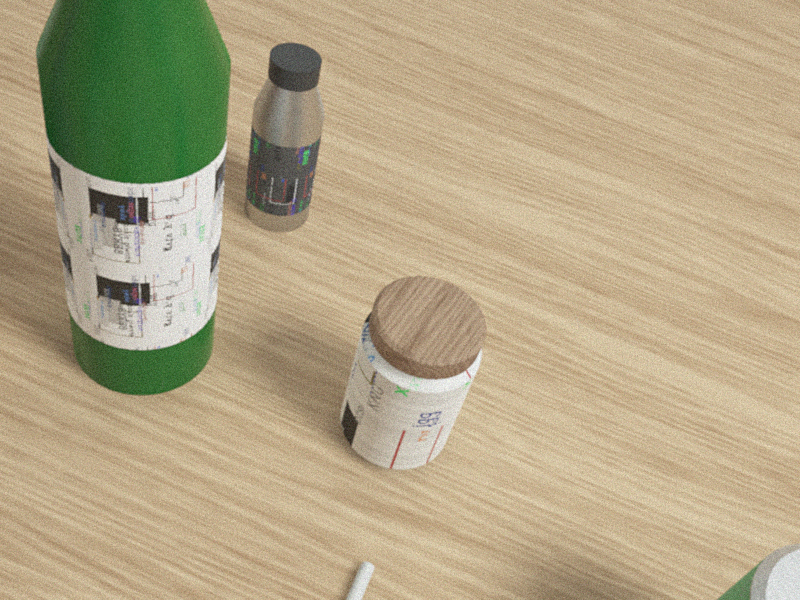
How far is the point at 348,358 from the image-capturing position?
19.80 inches

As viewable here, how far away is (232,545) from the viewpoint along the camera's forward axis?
1.353 feet

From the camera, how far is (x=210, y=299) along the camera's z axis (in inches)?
17.30

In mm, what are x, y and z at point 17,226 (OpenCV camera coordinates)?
(-233, -45, 520)

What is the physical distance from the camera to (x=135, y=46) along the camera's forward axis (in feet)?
1.028

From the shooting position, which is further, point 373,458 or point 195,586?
point 373,458

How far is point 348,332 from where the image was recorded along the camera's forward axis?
51.6 cm

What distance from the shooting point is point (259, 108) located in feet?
1.648

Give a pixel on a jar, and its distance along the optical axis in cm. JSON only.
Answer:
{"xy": [412, 371], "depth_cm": 39.5}

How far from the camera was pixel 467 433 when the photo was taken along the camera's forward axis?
48.4cm

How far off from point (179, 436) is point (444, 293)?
0.521 feet

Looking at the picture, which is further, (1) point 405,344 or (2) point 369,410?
(2) point 369,410

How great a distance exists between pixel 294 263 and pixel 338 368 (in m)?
0.086

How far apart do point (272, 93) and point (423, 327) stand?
0.182m

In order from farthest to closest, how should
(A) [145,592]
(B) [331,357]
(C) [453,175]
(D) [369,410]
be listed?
(C) [453,175] > (B) [331,357] > (D) [369,410] > (A) [145,592]

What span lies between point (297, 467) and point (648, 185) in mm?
387

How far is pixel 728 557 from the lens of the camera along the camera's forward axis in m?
0.464

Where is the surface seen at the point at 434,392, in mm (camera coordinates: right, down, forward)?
(16, 44, 402)
